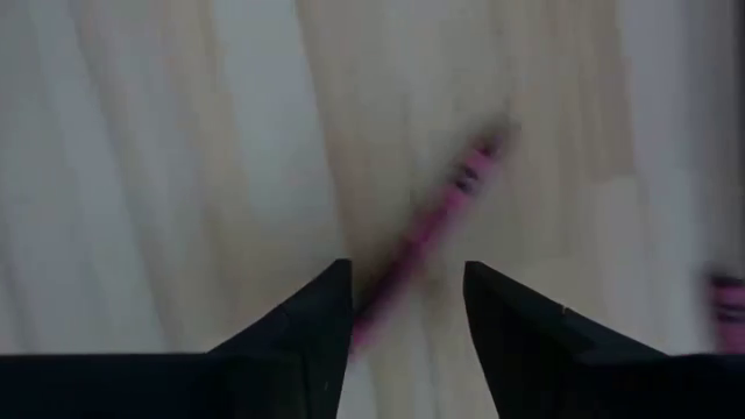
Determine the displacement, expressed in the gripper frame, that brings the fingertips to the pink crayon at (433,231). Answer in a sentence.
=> It needs 0.6cm to the right, 1.1cm up and 0.7cm forward.
